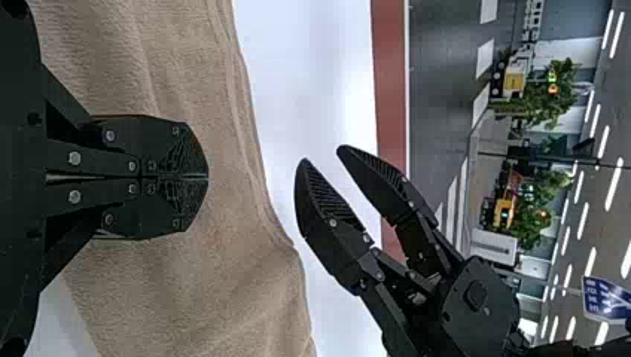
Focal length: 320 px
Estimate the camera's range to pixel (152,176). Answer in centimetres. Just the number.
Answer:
15.5
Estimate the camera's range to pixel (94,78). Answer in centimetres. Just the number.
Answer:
17.9
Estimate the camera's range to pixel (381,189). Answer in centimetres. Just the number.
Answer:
26.1
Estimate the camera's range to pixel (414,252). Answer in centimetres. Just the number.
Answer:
24.1
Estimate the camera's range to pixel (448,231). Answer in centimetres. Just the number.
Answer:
552.2
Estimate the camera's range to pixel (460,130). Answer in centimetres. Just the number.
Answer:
535.8
